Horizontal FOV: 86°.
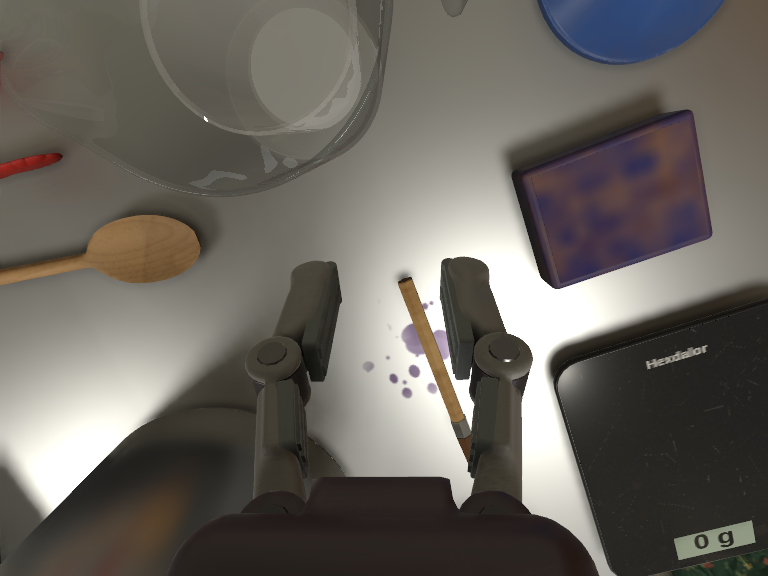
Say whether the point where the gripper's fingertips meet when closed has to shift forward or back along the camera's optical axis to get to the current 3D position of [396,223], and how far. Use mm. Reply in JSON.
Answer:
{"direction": "forward", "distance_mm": 168}

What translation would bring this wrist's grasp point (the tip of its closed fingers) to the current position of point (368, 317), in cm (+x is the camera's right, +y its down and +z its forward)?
(-1.3, 1.8, 18.9)

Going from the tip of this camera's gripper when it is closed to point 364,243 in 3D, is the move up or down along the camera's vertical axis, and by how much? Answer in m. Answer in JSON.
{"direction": "up", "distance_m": 0.035}

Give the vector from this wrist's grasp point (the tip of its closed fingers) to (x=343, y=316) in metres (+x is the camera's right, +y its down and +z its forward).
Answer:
(-0.032, 0.017, 0.190)

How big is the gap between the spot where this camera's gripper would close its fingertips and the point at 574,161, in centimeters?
18.2

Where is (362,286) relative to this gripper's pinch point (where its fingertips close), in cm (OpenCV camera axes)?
(-1.7, -0.5, 18.2)

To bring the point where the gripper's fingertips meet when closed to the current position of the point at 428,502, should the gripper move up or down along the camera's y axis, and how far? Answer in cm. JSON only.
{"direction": "down", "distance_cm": 2.7}

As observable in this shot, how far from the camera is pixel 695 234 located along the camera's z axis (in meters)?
0.25

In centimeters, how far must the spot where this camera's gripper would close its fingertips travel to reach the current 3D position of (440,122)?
18.7

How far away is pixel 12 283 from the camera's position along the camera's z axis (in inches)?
12.33

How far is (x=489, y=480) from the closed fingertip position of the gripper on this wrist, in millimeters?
57

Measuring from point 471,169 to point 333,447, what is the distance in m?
0.24

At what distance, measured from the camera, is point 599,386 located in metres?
0.30

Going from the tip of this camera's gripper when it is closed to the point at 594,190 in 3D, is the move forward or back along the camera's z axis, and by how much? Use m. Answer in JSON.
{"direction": "forward", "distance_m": 0.126}

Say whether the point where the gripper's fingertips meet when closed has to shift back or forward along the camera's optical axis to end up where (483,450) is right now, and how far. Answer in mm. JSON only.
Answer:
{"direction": "back", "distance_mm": 42}

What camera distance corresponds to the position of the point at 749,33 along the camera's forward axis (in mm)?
246

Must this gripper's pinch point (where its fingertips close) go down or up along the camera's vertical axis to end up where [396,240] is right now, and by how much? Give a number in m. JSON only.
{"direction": "up", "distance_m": 0.037}

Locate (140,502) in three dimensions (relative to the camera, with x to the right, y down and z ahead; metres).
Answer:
(-0.140, 0.124, 0.239)

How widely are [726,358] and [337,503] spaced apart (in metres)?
0.34

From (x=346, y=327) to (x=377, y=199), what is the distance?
3.86 inches
